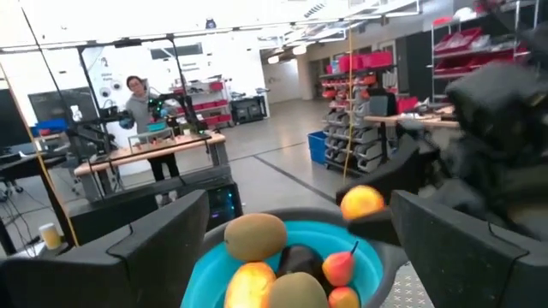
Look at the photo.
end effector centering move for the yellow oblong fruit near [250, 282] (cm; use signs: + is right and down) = [-3.5, +14.8]
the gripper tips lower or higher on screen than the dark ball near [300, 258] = higher
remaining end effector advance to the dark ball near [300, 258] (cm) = 14.2
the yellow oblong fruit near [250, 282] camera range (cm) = 26.4
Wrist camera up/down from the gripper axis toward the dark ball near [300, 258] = down
